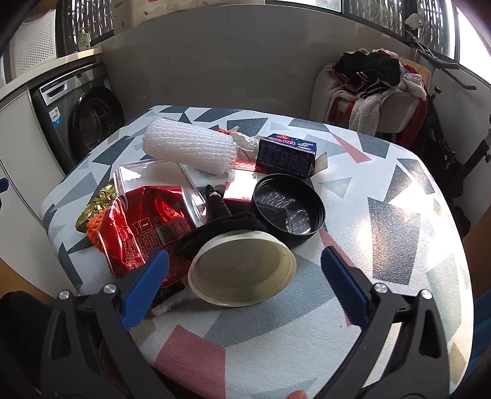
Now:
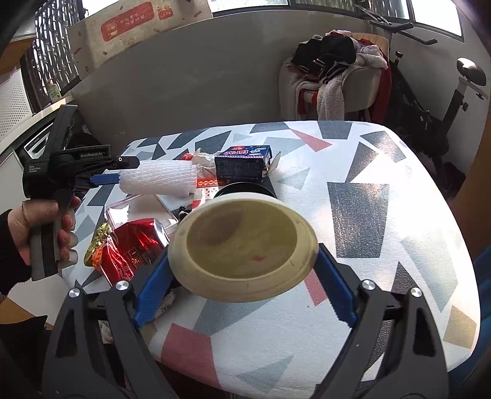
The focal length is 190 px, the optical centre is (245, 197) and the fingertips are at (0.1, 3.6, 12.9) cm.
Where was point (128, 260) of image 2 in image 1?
[135, 232]
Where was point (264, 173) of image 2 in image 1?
[310, 171]
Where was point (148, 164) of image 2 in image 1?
[182, 127]
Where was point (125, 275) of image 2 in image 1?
[129, 251]
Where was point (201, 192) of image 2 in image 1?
[237, 174]
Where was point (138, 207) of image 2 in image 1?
[156, 173]
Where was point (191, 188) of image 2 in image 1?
[227, 167]
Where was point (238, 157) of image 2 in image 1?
[288, 146]
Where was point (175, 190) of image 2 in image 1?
[209, 164]
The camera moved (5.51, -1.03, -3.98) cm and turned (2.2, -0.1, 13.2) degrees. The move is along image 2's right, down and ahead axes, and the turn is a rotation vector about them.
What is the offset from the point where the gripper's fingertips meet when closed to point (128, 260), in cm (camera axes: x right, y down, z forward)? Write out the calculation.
In image 1: (135, 232)
Lens distortion: too large to triangulate
Depth by eye ~ 18.4 cm
Right of the camera ~ -13.9 cm
Down from the camera ~ 7.5 cm
Offset = (right, down, depth) - fingertips = (-13.9, 7.5, 18.4) - (0.1, 3.6, 12.9) = (-14.0, 3.9, 5.5) cm
Between the fingers? no
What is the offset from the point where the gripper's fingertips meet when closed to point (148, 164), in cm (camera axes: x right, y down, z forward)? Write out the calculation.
In image 1: (182, 127)
Lens distortion: too large to triangulate
Depth by eye ~ 27.0 cm
Right of the camera ~ -15.5 cm
Down from the camera ~ -5.1 cm
Offset = (right, down, depth) - fingertips = (-15.5, -5.1, 27.0) - (0.1, 3.6, 12.9) = (-15.6, -8.7, 14.1) cm
Between the fingers? no
